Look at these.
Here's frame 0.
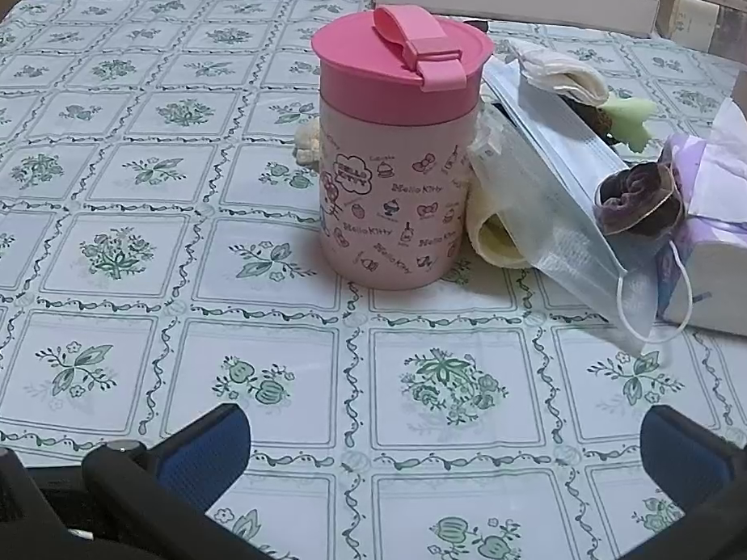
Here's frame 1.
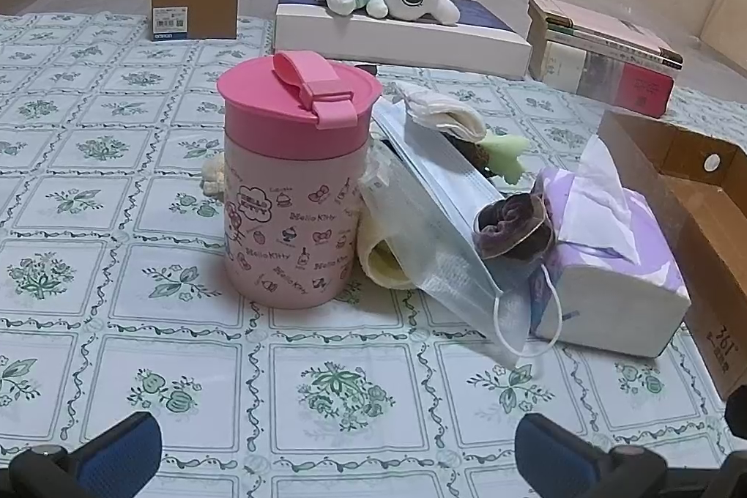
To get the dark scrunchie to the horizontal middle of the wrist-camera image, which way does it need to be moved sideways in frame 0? left
